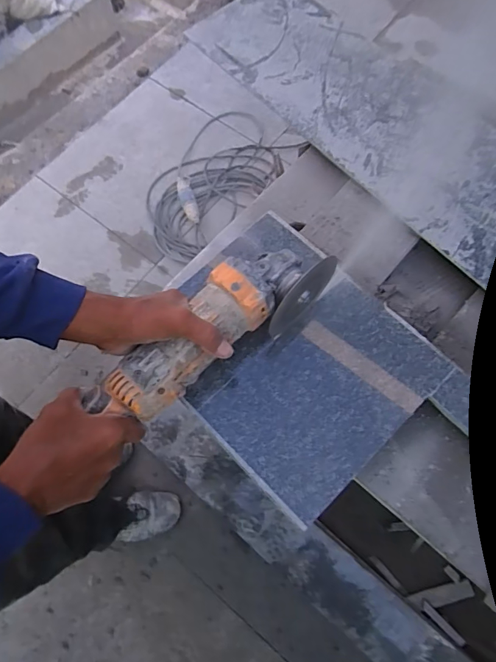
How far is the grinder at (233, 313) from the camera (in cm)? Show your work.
Edges: (85, 409), (336, 258)
Actual span ≈ 31.5 cm
Span in the image = √((336 − 85)² + (409 − 258)²) = 293 px
Focal length ≈ 440 px
Distance = focal length × actual span ÷ span in the image = 440 × 31.5 ÷ 293 = 47.3 cm
